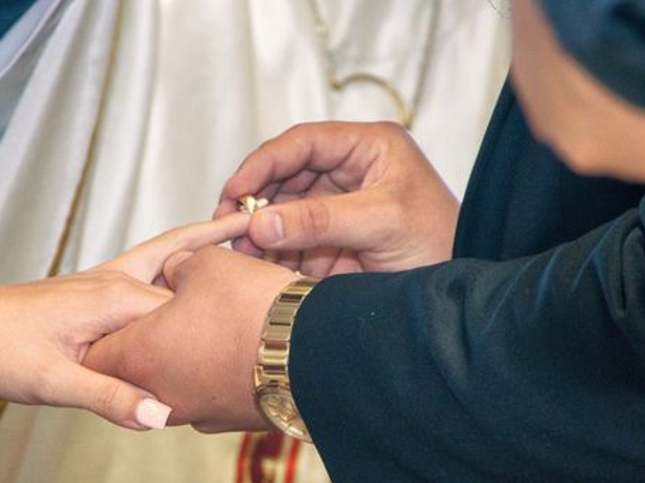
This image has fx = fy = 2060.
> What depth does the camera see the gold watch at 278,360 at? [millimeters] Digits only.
841
